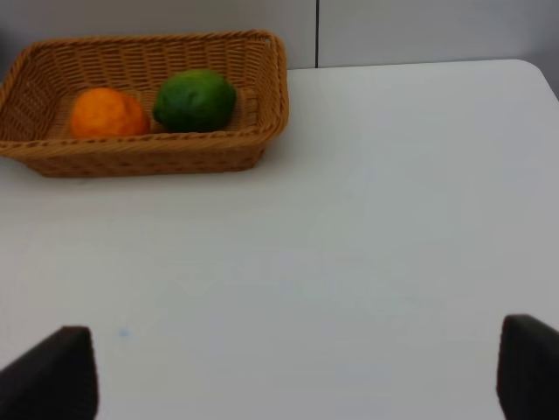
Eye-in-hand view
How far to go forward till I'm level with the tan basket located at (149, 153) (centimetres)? 39.6
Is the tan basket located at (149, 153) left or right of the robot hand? left
